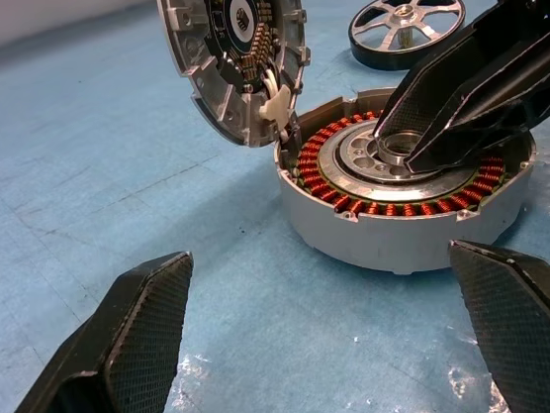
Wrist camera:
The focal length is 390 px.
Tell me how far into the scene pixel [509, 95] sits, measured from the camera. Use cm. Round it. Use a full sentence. In this image, the depth of pixel [509, 95] is roughly 11 cm.
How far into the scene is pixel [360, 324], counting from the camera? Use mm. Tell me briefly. The range from the camera to pixel [360, 324] is 126 mm.
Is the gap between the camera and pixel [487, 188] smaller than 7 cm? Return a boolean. False
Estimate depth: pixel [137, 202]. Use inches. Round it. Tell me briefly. Pixel [137, 202] has a depth from the camera of 7 in.
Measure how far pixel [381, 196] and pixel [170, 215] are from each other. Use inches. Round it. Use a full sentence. The vector from pixel [381, 196] to pixel [170, 215] has a length of 4 in.
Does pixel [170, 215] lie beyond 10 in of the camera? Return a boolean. False
